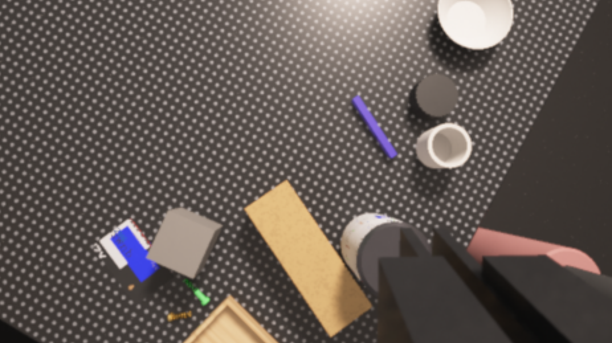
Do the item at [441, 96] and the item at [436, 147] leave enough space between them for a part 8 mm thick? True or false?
true

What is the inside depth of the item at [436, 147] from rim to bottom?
41 mm

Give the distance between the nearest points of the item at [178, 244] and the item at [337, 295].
37 mm

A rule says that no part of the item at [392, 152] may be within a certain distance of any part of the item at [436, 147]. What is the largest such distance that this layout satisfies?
28 mm

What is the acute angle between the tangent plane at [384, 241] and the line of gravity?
90°

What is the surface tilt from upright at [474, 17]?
90°

